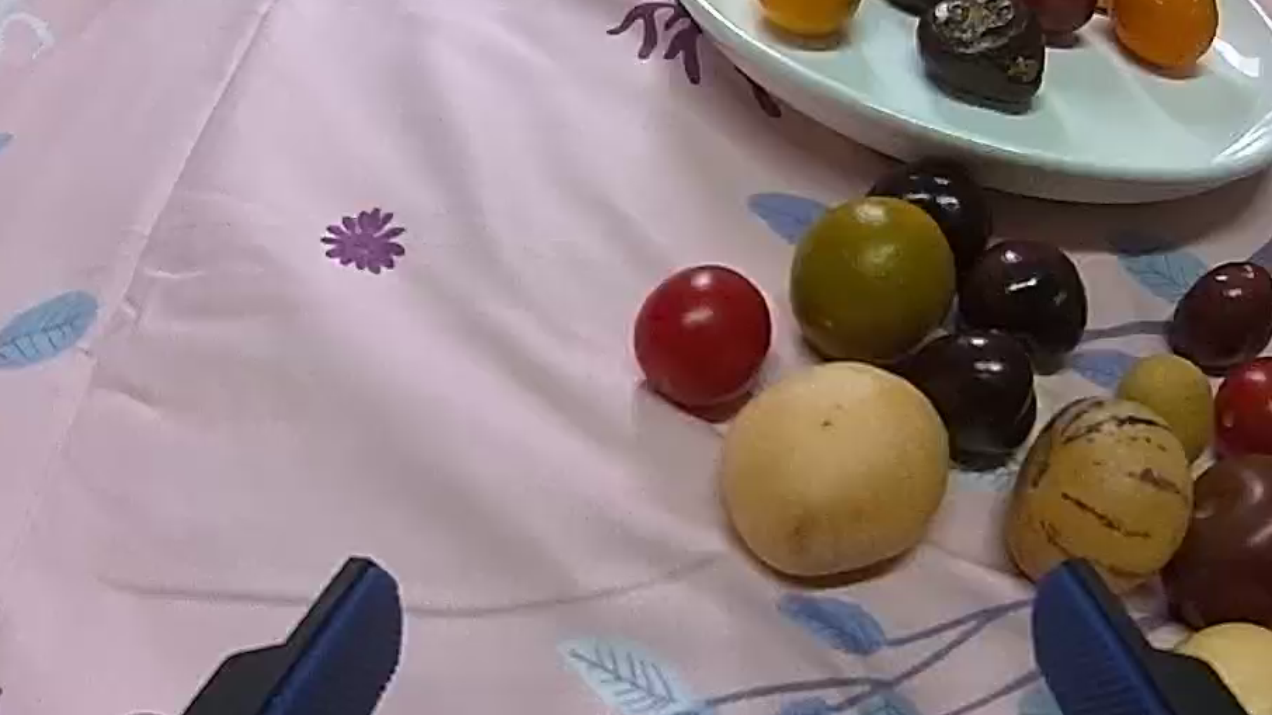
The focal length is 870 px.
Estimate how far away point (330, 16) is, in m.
0.31
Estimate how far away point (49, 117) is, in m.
0.27
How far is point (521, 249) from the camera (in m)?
0.23
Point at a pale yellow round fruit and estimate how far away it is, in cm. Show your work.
Position in the image: (834, 465)
Edge pixels: (724, 506), (945, 432)
Size in pixels = sqrt((945 - 724)**2 + (506 - 432)**2) = 233 px
Real size ~ 4.6 cm
Depth = focal length * real size / size in pixels = 870 * 4.6 / 233 = 17.2 cm
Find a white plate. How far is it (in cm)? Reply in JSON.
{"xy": [1115, 129], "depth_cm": 27.5}
